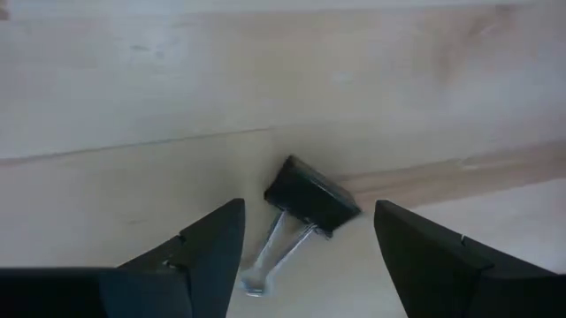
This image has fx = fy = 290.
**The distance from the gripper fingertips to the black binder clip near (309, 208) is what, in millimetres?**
5 mm

